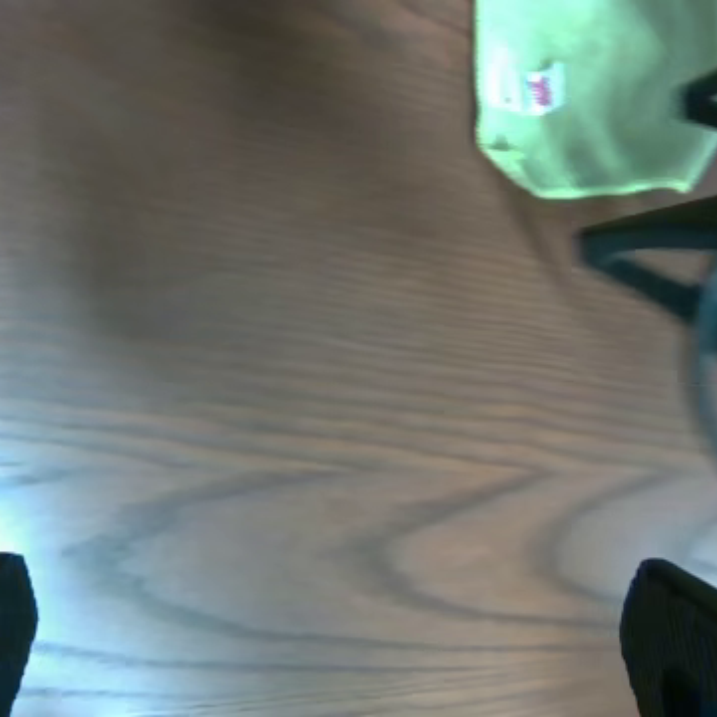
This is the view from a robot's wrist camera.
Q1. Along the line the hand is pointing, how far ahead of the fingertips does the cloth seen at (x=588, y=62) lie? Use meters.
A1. 0.273

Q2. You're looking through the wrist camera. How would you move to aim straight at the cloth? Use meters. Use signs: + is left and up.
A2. (-0.130, 0.064)

